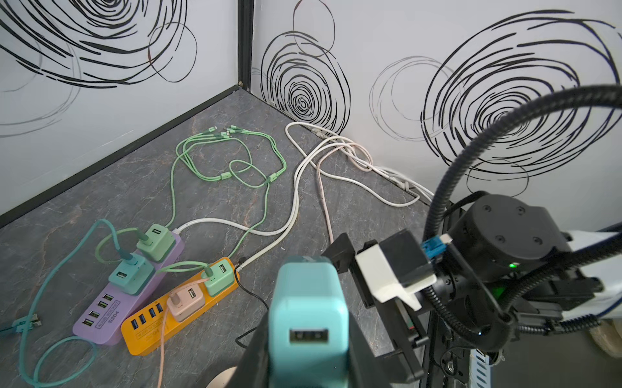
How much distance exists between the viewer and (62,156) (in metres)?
0.406

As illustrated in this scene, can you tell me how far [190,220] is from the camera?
423mm

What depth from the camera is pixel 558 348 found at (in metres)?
0.472

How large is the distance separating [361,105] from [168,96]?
492mm

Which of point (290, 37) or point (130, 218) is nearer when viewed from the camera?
point (130, 218)

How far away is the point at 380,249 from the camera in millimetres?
158

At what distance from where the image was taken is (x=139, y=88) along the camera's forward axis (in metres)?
0.464

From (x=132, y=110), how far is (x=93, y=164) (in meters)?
0.132

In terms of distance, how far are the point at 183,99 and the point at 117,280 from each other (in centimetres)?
45.4

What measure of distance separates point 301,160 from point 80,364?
505mm

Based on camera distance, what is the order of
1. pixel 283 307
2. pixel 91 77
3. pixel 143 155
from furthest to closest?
1. pixel 143 155
2. pixel 91 77
3. pixel 283 307

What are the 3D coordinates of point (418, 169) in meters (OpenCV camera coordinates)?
(0.316, -0.074, 0.629)

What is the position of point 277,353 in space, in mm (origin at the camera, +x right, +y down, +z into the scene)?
(-10, 46, 68)

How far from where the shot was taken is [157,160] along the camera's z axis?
18.68 inches

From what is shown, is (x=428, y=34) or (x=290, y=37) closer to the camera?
(x=428, y=34)

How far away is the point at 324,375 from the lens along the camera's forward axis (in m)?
0.068

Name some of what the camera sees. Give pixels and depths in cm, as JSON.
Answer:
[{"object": "orange strip", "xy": [148, 339], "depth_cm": 29.3}, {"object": "purple strip", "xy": [101, 319], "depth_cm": 29.1}, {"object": "teal plug", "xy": [308, 303], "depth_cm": 6.8}]

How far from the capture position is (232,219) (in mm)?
445
